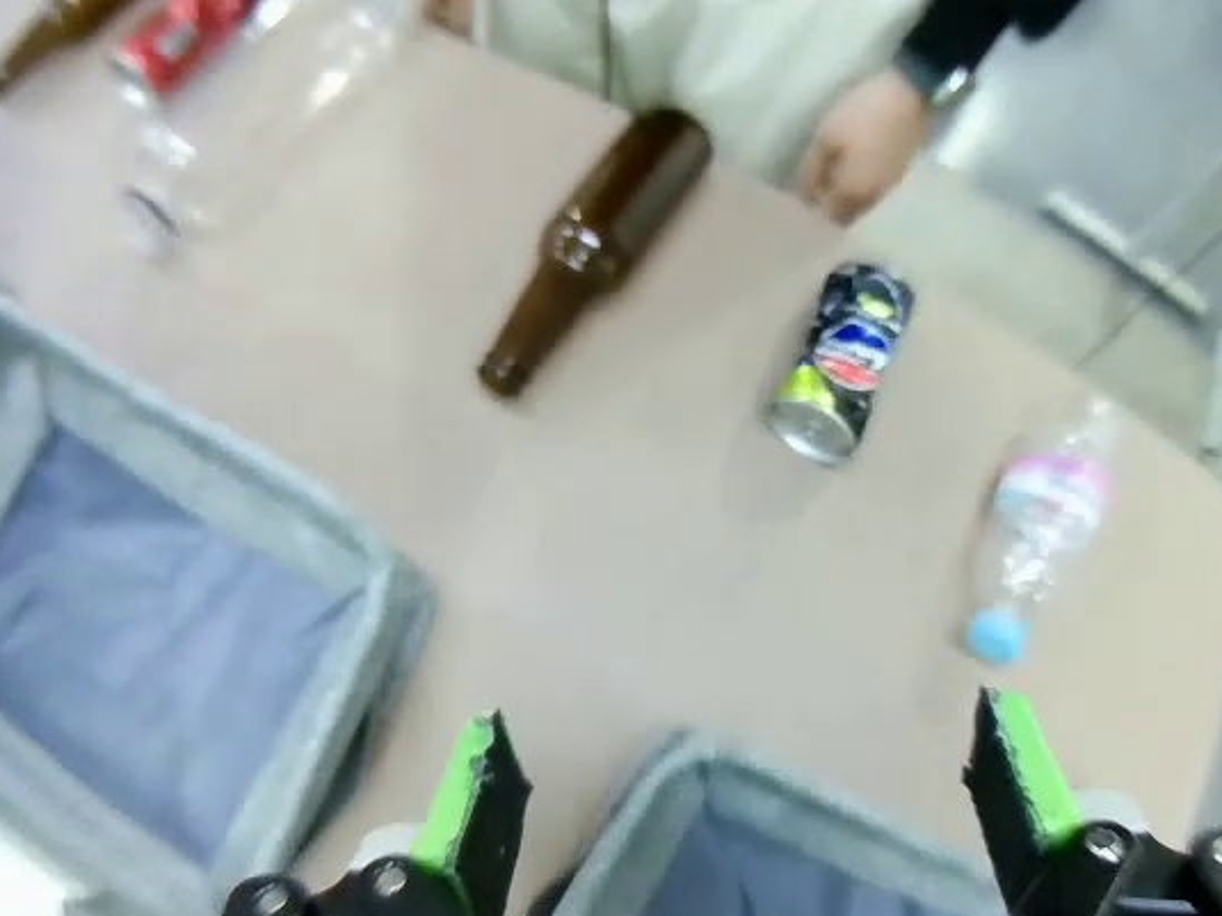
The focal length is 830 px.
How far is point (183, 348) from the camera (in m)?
0.39
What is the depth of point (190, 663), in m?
0.35
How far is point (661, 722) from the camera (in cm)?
40.0
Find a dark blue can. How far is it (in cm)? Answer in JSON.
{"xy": [839, 362], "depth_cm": 42.2}
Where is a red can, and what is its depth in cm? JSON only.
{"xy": [188, 23], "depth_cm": 38.6}
